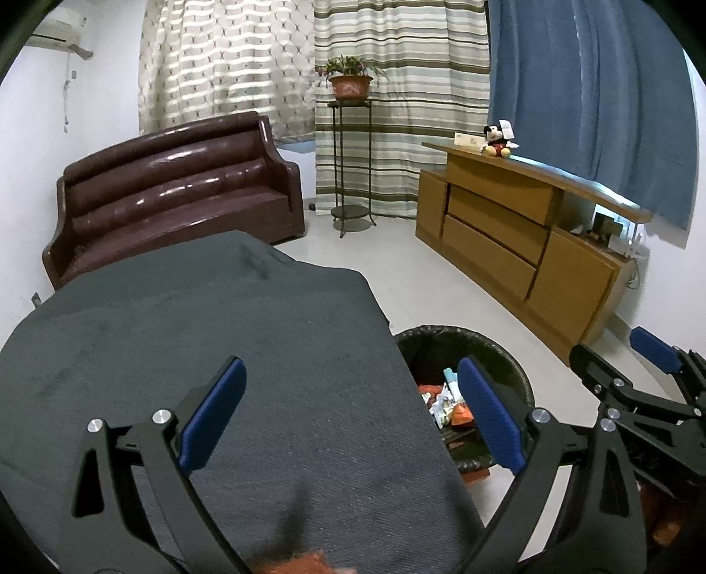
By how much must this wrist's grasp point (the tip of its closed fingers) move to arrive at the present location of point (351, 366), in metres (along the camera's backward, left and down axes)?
(-0.105, 0.002, 0.038)

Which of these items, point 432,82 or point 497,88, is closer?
point 497,88

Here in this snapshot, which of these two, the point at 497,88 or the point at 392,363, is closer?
the point at 392,363

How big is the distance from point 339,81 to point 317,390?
5.818 feet

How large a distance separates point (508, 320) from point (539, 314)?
166 mm

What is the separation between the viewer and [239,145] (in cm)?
175.3

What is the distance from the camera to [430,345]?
0.420 m

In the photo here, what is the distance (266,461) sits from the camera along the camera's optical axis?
0.520 ft

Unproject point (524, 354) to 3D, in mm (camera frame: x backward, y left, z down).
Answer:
(-924, -699, 282)

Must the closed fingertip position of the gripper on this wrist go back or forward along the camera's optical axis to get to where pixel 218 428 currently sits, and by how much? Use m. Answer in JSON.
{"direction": "back", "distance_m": 0.059}

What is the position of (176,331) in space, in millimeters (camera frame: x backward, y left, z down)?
(-267, 208, 55)

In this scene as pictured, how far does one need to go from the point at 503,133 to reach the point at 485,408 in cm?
147.8

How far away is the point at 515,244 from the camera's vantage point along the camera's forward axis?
3.365ft

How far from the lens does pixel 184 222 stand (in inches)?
54.49

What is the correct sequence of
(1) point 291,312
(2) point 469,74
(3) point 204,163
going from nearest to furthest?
(1) point 291,312 → (2) point 469,74 → (3) point 204,163

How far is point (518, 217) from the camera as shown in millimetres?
965

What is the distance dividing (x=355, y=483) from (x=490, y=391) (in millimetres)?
125

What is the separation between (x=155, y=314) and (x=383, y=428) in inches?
12.36

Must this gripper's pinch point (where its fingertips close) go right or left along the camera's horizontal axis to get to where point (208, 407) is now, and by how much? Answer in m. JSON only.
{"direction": "left", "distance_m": 0.044}

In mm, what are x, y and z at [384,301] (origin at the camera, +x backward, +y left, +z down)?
(-1264, -145, 76)

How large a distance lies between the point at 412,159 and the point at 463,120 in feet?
1.621

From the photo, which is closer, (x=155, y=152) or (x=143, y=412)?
(x=143, y=412)

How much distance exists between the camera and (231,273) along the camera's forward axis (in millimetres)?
416

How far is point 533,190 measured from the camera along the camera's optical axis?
830mm

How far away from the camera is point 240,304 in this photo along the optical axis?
31.3 cm

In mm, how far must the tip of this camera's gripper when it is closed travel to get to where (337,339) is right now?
137

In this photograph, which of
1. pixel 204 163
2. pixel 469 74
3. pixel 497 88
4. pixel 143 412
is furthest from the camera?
pixel 204 163
